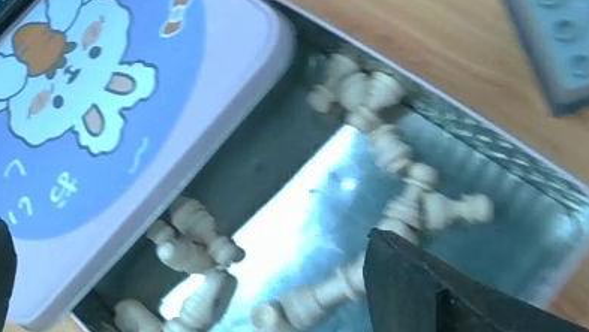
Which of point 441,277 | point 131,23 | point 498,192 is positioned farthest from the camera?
point 131,23

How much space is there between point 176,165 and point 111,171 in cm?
3.7

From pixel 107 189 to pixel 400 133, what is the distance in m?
0.14

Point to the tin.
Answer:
(565, 202)

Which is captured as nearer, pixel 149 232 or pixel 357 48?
pixel 357 48

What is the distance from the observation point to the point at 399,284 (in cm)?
12.3

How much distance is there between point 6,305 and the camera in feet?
0.44

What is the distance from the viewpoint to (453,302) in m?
0.10

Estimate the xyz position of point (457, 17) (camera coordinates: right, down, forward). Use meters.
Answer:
(0.078, -0.072, 0.322)

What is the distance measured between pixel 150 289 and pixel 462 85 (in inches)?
6.95

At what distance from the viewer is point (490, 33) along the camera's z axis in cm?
31.7

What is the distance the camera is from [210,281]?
12.00 inches

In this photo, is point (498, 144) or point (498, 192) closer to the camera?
point (498, 144)

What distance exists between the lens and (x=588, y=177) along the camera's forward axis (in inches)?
11.58

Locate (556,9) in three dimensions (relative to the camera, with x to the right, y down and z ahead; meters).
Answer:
(0.105, -0.064, 0.274)

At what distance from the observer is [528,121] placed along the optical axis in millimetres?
304

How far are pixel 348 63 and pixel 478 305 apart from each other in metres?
0.22

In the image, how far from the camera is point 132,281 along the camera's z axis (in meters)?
0.30
